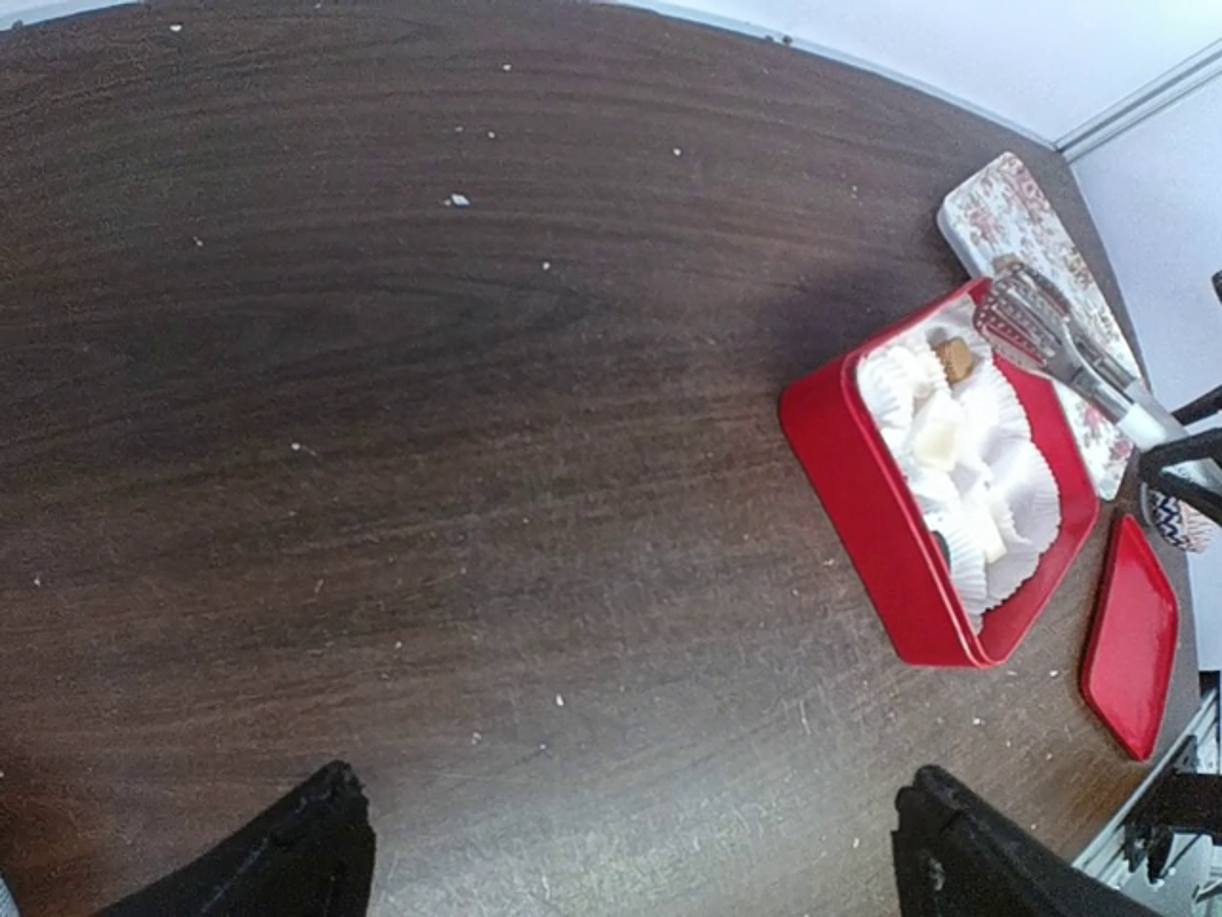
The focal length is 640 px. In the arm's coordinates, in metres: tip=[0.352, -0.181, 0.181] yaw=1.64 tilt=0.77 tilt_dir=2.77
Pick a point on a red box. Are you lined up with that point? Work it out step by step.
Red box: pixel (837, 444)
Spot straight below the gripper: (472, 706)
Error right in the image ≈ 0.163 m
Error up in the image ≈ 0.121 m
Image right, in the arm's axes = (cos(yaw), sin(yaw)) = (cos(1.64), sin(1.64)) = (-0.069, 0.998)
Image up, in the arm's axes = (-sin(yaw), cos(yaw)) = (-0.998, -0.069)
Move = error right × image right + error up × image up = 0.163 × (-0.069, 0.998) + 0.121 × (-0.998, -0.069) = (-0.132, 0.154) m
New position = tip + move = (0.352, -0.181) + (-0.132, 0.154) = (0.220, -0.027) m
Distance to move = √((-0.132)² + 0.154²) = 0.203 m
Lined up (within 0.02 m)? 0.203 ≥ 0.02, so no
